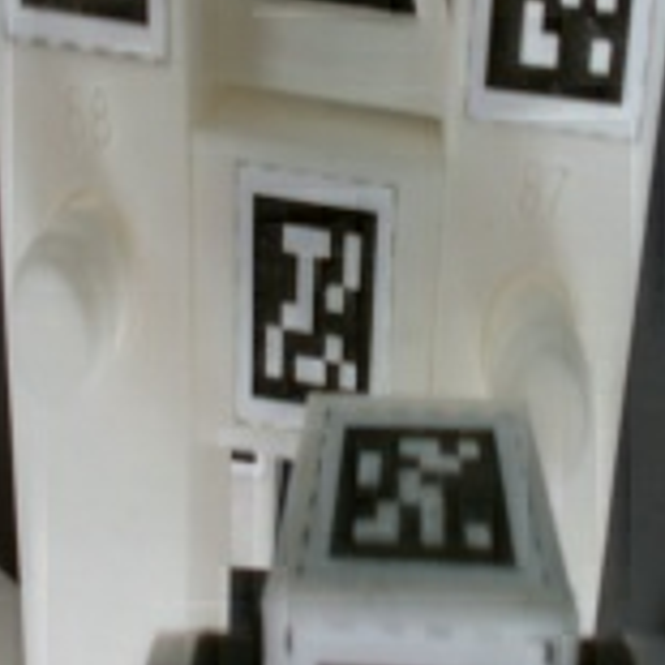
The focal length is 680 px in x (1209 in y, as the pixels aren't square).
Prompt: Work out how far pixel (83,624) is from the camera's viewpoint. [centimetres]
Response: 11.2

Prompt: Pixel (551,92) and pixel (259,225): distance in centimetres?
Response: 4.3

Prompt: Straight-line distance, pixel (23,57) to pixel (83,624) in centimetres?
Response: 5.1

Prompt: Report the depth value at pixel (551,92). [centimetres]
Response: 9.4

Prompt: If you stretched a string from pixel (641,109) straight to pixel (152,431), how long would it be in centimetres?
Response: 7.6

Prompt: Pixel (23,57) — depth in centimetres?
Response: 9.3

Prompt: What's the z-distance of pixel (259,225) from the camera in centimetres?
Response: 9.8

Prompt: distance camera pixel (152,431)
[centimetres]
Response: 10.4

